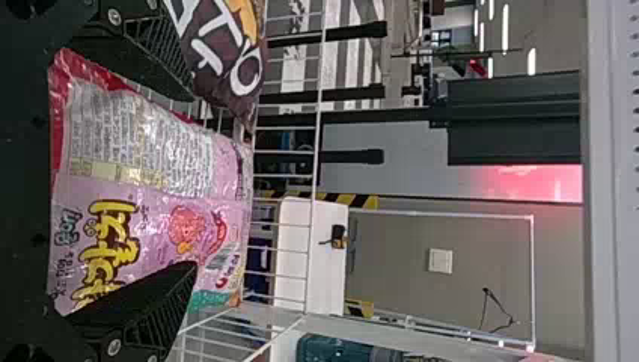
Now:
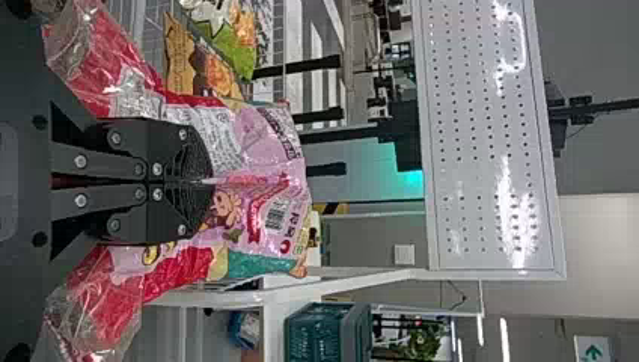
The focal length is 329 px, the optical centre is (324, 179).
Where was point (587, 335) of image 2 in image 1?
out of view
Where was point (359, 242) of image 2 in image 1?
[389, 241]
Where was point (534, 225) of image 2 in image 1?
out of view
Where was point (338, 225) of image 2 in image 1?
[366, 220]
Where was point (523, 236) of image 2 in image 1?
out of view
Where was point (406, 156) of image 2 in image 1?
[460, 147]
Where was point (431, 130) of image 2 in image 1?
[614, 89]
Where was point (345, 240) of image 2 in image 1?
[373, 238]
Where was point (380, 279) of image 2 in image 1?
out of view
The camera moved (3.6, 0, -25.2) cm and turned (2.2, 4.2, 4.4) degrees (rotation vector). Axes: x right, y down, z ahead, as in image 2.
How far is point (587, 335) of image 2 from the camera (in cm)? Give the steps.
Same point in image 1: out of view, so can't triangulate
Estimated depth: about 250.4 cm
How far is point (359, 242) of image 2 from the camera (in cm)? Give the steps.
Same point in image 1: (389, 241)
Lens distortion: small
Corrected for the turn = (389, 241) rotated by (-2.2, -4.2, -4.4) degrees = (370, 249)
Parallax in x = 370 - 359 = 11 px
Pixels from centre = 370 - 324 = 46 px
Depth = (focal length * move right - pixels from centre * move ahead) / parallax = (329 * 3.6 - 46 * (-25.2)) / 11 = (1184.4 - (-1159.2)) / 11 = 2343.6 / 11 = 213.1 cm
